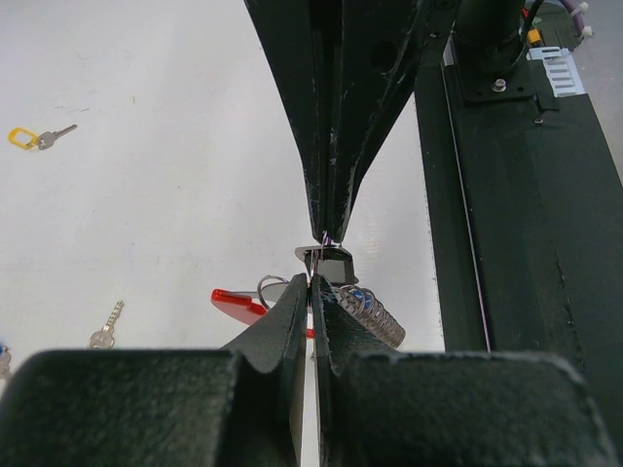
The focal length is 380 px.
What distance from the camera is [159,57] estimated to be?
0.510 meters

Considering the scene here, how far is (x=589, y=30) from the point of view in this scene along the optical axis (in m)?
0.403

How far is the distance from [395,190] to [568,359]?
0.651 feet

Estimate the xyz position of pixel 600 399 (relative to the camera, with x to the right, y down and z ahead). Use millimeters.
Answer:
(207, 115, 272)

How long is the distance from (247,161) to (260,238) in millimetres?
95

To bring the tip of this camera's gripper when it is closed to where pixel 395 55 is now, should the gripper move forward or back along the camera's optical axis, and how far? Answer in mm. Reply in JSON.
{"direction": "back", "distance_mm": 42}

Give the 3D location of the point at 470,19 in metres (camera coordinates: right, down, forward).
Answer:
(0.162, -0.227, 0.390)

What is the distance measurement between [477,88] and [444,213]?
148 mm

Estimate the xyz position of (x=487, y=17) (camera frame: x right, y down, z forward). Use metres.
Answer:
(0.174, -0.222, 0.379)

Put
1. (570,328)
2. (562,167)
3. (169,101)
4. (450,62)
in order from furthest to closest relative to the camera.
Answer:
1. (169,101)
2. (450,62)
3. (562,167)
4. (570,328)

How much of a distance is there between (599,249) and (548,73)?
0.658ft

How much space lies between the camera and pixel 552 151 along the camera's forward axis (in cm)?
35.8

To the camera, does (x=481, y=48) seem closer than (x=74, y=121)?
Yes

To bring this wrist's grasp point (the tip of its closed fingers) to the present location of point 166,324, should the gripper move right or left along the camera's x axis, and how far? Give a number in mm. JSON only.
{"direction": "left", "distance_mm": 134}

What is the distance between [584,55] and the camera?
1.305ft

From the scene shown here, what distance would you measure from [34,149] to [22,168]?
0.029m

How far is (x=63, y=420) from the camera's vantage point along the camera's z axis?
1.19 inches

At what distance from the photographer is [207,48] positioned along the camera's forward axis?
502 mm

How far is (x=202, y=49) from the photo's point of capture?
0.503 metres

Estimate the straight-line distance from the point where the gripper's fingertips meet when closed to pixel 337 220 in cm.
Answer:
2.8

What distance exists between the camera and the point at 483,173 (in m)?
0.363

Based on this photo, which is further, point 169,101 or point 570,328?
point 169,101

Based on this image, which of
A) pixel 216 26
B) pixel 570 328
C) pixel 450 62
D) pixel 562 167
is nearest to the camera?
pixel 570 328

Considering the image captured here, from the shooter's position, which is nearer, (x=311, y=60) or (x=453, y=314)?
(x=311, y=60)

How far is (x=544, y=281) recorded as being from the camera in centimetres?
31.2

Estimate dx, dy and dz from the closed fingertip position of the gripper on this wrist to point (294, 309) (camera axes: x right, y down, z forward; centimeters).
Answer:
(-0.4, 0.2, -4.3)

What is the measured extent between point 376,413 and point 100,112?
1.842ft
